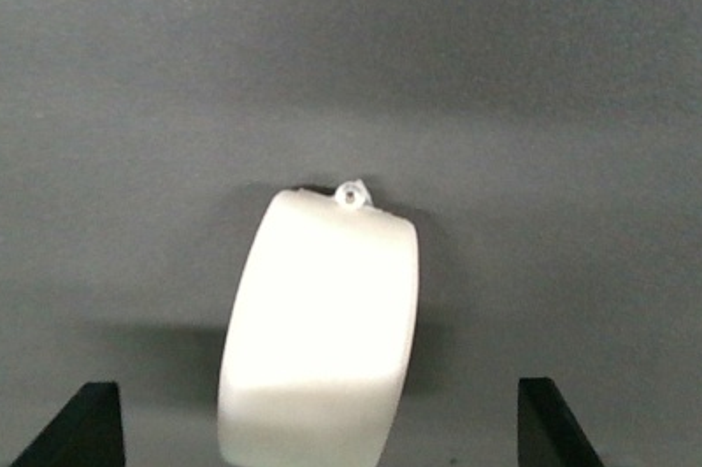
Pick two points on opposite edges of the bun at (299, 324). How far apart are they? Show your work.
True size ≈ 3.7 cm
Endpoints: (233, 310), (411, 348)
Apparent size = √((411 - 233)² + (348 - 310)²) = 182 px
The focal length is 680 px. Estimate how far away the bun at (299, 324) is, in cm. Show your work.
Distance from the camera = focal length × true size / apparent size = 680 × 3.7 / 182 = 13.8 cm
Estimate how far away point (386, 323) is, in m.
0.14
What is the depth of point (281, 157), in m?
0.15
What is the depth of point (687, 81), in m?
0.14
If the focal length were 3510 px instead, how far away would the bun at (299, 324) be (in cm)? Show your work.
Distance from the camera = focal length × true size / apparent size = 3510 × 3.7 / 182 = 71.4 cm
